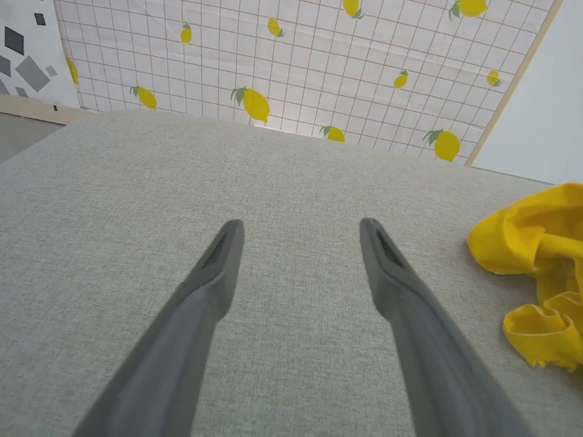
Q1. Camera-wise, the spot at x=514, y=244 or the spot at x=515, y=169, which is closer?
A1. Checking the spot at x=514, y=244 against the spot at x=515, y=169, the one with less depth is the spot at x=514, y=244.

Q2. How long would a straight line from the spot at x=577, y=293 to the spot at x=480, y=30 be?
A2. Measured point to point, the spot at x=577, y=293 and the spot at x=480, y=30 are 786 mm apart.

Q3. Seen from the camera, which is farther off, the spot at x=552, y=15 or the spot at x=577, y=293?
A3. In terms of distance to the camera, between the spot at x=552, y=15 and the spot at x=577, y=293 the larger belongs to the spot at x=552, y=15.

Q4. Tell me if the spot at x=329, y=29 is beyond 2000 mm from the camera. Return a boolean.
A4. False

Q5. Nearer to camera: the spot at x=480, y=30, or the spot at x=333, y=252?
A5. The nearer to the camera, of the spot at x=480, y=30 and the spot at x=333, y=252, is the spot at x=333, y=252.

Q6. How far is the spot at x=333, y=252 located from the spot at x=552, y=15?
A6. The distance from the spot at x=333, y=252 to the spot at x=552, y=15 is 893 mm.

